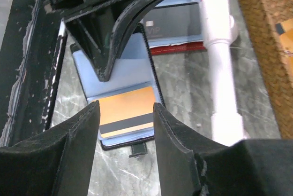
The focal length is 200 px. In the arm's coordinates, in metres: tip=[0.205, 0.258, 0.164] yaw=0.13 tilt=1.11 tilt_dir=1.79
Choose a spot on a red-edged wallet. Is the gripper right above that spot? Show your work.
Red-edged wallet: at (174, 48)
Where the gripper would land: (148, 119)
Error right in the picture ≈ 0.042 m
Error up in the picture ≈ 0.103 m
Picture right, in the arm's axes = (cos(yaw), sin(yaw)) = (cos(0.13), sin(0.13)) = (0.992, 0.130)
Picture up, in the arm's axes = (-sin(yaw), cos(yaw)) = (-0.130, 0.992)
Move = error right * picture right + error up * picture up = 0.042 * (0.992, 0.130) + 0.103 * (-0.130, 0.992) = (0.028, 0.108) m
Goal = tip + move = (0.205, 0.258) + (0.028, 0.108) = (0.233, 0.366) m
Distance to move = sqrt(0.028^2 + 0.108^2) = 0.112 m
Lined up (within 0.02 m)? 0.112 >= 0.02, so no
